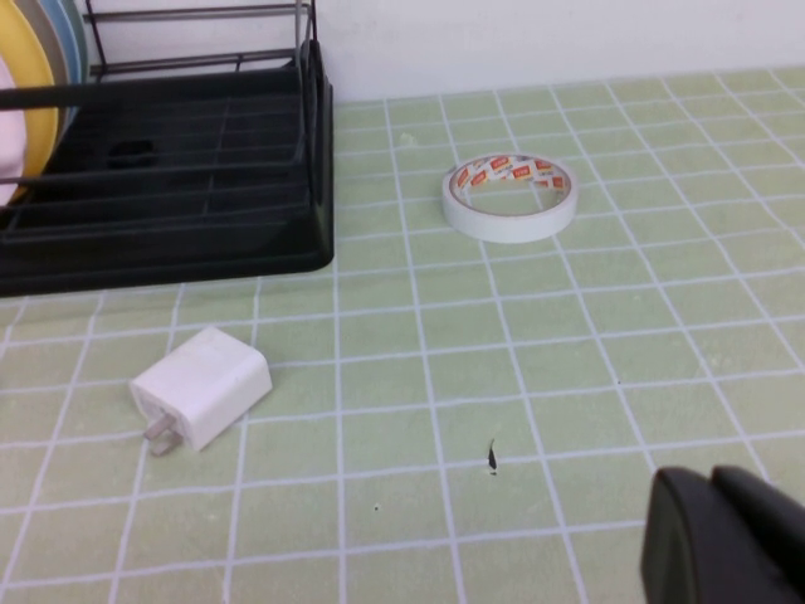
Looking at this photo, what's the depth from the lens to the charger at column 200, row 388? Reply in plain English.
The charger at column 200, row 388 lies at roughly 37.4 cm from the camera.

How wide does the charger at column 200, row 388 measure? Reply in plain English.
In reality, the charger at column 200, row 388 is 6.6 cm wide.

